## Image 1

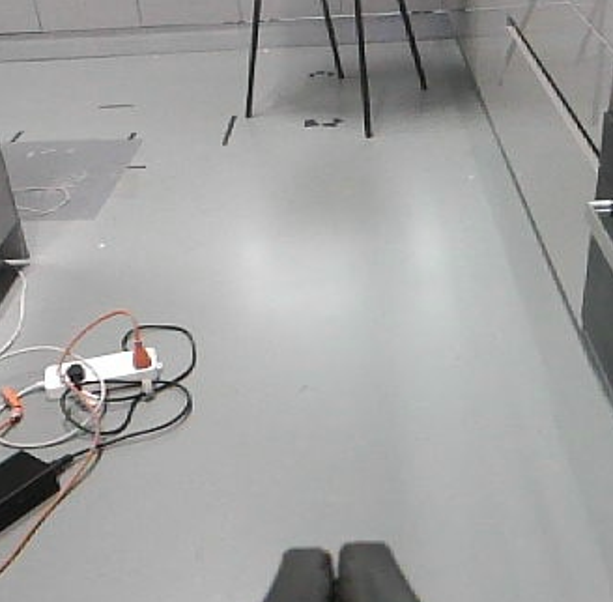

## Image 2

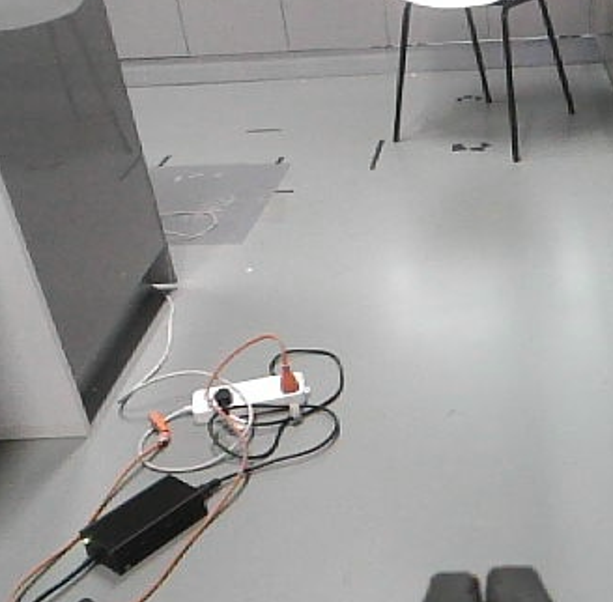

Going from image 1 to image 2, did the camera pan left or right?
left
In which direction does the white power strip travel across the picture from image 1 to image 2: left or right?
right
